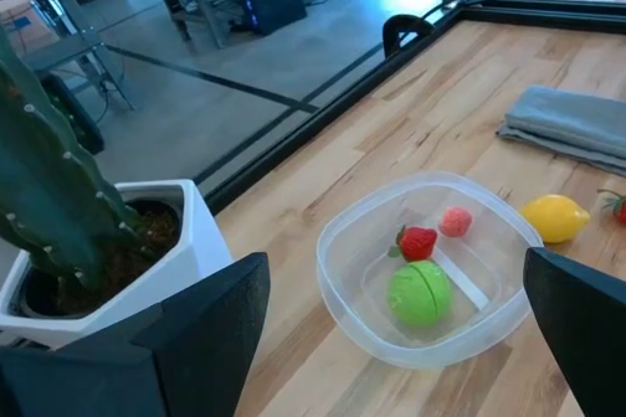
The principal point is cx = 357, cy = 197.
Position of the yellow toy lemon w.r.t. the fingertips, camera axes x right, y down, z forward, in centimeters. (16.3, -0.5, 24.3)
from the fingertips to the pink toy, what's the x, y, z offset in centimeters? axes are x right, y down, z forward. (8.6, 0.2, 27.7)
